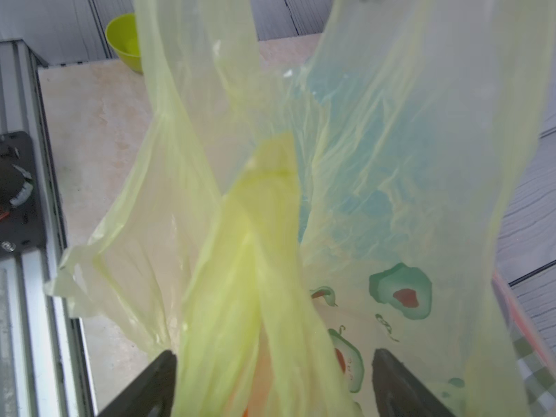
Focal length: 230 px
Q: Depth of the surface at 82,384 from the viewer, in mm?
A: Approx. 288 mm.
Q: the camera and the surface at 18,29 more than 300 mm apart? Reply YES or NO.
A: YES.
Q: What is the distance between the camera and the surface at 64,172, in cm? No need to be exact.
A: Approx. 39 cm.
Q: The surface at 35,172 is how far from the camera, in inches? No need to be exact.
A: Approx. 14 in.
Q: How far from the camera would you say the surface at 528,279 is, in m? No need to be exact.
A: Approx. 0.41 m.
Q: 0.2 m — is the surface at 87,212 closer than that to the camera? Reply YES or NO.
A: NO.
